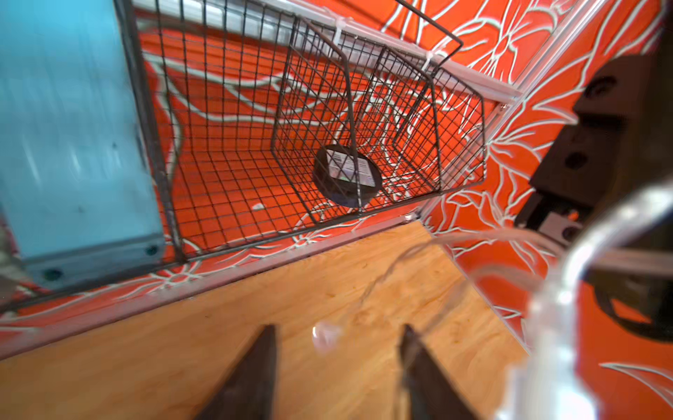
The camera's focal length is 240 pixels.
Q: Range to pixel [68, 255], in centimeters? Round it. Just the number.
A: 11
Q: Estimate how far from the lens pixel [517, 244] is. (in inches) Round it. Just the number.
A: 25
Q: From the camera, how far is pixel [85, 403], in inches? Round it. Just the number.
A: 11
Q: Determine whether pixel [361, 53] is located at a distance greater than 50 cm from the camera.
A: no
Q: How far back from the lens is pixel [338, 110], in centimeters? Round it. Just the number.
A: 32
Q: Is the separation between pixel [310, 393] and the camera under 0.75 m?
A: yes
